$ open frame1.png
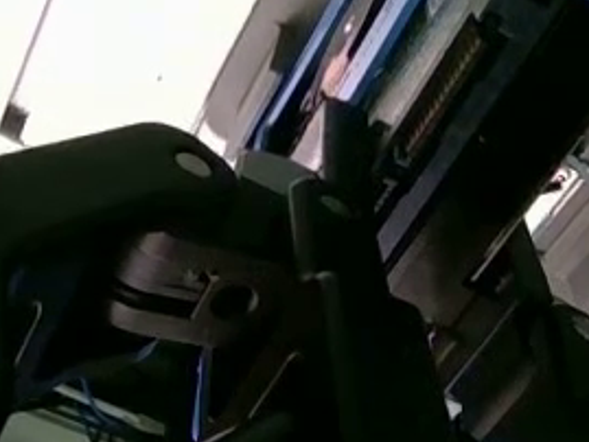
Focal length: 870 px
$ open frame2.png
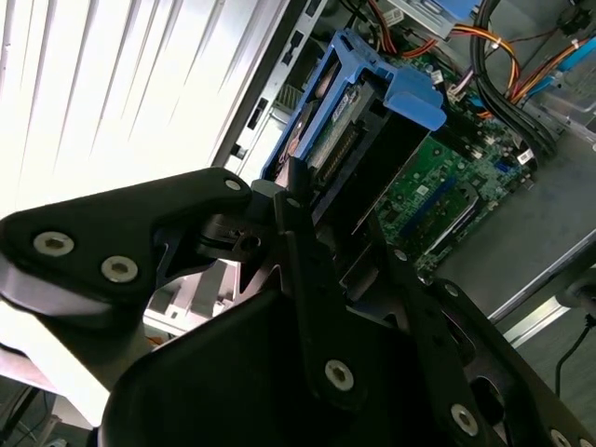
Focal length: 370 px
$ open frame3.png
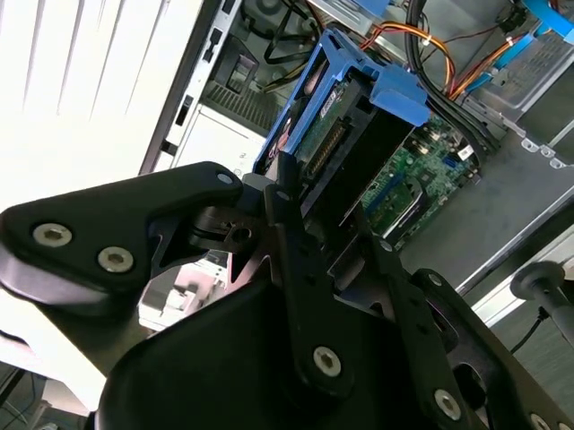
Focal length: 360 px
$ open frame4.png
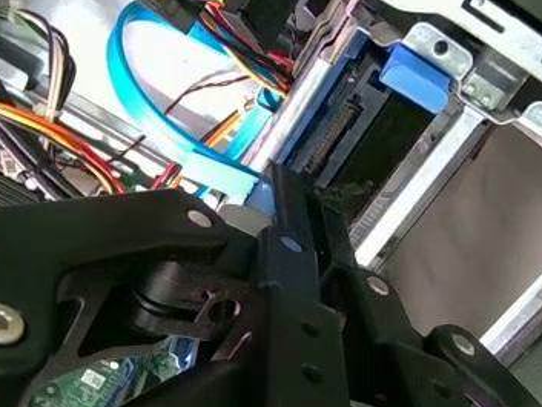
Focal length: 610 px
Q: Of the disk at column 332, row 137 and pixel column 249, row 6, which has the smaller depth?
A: pixel column 249, row 6
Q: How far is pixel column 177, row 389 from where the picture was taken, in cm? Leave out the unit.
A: 7.8
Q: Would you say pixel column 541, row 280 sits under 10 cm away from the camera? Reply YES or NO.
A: NO
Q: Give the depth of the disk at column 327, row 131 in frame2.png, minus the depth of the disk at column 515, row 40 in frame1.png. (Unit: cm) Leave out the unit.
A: 2.5
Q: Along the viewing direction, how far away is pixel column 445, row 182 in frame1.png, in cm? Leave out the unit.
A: 13.0
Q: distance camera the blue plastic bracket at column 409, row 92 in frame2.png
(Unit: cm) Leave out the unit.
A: 11.3
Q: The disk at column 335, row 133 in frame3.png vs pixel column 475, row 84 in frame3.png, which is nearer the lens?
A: disk at column 335, row 133 in frame3.png
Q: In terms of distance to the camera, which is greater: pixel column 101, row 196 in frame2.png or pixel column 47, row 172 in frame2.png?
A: pixel column 47, row 172 in frame2.png
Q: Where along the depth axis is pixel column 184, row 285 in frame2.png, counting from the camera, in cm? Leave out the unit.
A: 60.3
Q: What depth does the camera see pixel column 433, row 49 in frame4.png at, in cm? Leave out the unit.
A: 14.9
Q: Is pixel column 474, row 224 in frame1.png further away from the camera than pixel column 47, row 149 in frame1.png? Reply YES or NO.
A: YES
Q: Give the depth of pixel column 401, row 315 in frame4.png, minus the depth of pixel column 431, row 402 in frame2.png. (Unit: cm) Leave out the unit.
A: 4.8
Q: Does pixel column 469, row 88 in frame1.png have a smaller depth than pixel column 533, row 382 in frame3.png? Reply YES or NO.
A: NO
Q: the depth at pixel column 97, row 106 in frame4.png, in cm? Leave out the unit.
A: 32.5
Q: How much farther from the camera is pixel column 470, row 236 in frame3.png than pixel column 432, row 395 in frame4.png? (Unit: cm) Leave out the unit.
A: 33.0
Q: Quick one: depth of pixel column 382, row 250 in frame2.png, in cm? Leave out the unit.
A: 12.4
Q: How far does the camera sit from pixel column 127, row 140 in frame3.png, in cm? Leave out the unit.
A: 47.1
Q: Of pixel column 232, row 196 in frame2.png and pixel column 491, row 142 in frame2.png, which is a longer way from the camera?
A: pixel column 491, row 142 in frame2.png
